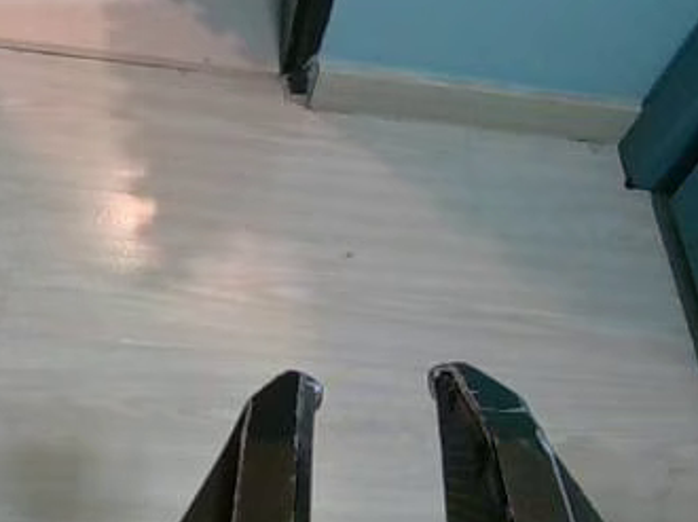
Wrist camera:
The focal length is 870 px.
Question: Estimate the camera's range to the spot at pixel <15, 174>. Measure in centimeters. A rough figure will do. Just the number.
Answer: 94

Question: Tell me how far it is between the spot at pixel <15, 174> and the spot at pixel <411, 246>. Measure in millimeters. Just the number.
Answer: 450

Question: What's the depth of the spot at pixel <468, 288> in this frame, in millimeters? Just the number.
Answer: 991

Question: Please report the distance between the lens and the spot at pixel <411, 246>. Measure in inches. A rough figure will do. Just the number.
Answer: 40

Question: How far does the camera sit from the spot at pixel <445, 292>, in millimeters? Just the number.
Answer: 982

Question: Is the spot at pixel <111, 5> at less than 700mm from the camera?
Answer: no

